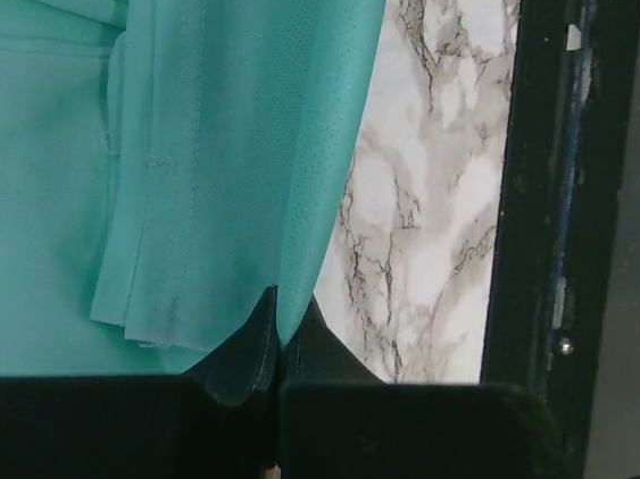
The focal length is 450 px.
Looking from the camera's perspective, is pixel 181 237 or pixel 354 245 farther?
pixel 354 245

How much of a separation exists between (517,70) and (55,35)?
0.240 m

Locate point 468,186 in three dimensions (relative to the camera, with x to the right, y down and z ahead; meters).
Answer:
(0.084, -0.030, 0.253)

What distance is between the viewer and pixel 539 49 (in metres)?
0.273

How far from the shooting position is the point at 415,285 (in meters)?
0.241

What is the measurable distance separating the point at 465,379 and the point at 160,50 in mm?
239

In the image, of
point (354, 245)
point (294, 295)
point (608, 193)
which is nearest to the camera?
point (294, 295)

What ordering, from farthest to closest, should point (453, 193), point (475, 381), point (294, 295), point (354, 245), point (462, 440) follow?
point (475, 381) → point (453, 193) → point (354, 245) → point (294, 295) → point (462, 440)

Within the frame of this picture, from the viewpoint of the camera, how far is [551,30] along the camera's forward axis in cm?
27.6

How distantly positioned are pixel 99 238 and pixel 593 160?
1.021 ft

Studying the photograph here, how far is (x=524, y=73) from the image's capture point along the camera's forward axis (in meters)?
0.268

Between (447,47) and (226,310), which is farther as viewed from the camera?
(447,47)

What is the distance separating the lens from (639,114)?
331 millimetres

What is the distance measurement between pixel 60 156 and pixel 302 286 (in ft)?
0.334

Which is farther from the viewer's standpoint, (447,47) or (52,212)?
(447,47)

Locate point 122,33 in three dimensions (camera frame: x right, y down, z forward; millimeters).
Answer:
(-68, -71, 151)

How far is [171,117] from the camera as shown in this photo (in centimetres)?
15.0

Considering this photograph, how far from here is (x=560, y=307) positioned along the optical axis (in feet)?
1.005

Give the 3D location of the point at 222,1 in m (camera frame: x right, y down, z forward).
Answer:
(-0.031, -0.076, 0.142)

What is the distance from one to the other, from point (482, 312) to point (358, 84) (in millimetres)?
202

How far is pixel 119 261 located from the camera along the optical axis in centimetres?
15.6

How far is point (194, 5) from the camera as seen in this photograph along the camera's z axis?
0.144 metres

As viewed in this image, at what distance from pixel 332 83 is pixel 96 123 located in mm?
95
